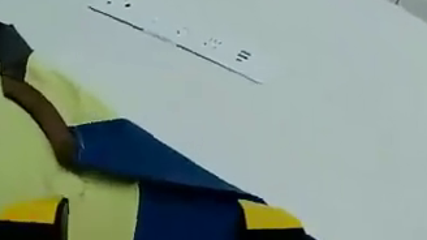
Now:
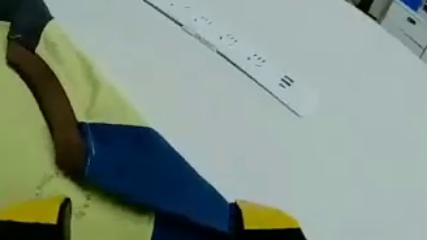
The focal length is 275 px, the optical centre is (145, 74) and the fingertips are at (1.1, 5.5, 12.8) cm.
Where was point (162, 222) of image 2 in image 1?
[146, 185]
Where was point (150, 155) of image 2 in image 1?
[128, 140]
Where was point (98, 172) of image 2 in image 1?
[88, 159]
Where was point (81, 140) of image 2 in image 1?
[73, 139]
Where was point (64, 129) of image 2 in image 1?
[59, 135]
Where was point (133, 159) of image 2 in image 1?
[114, 145]
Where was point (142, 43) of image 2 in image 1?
[111, 53]
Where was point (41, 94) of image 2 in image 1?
[36, 113]
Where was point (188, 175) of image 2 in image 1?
[159, 147]
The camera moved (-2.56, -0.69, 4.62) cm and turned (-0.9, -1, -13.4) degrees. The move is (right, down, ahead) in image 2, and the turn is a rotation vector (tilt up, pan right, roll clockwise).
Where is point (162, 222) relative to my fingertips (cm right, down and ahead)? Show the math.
Same point in image 1: (146, 185)
Lens distortion: too large to triangulate
Depth by eye ≈ 14.4 cm
Right of the camera ≈ 1.0 cm
Down from the camera ≈ 8.6 cm
From the fingertips = (right, down, depth) - fingertips = (1.0, 8.6, 14.4) - (1.1, 5.5, 12.8) = (-0.1, 3.1, 1.6) cm
If I closed now, would that point be between the fingertips? no
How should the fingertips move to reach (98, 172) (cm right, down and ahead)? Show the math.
Same point in image 1: (88, 159)
Lens distortion: small
Corrected for the turn = (88, 159) rotated by (0.9, 1, 13.4) degrees = (76, 139)
Disparity in y = 139 - 172 = -33 px
Pixels from centre = 139 - 74 = 65 px
Depth = (focal length · move down - pixels from centre · move ahead) / disparity = (275 · (-0.69) - 65 · 4.62) / (-33) = (-189.75 - 300.3) / (-33) = -490.05 / (-33) = 14.8 cm
Right of the camera ≈ -2.7 cm
Down from the camera ≈ 5.6 cm
From the fingertips = (right, down, depth) - fingertips = (-2.7, 5.6, 14.8) - (1.1, 5.5, 12.8) = (-3.8, 0.1, 2.0) cm
If I closed now, would that point be between the fingertips? no
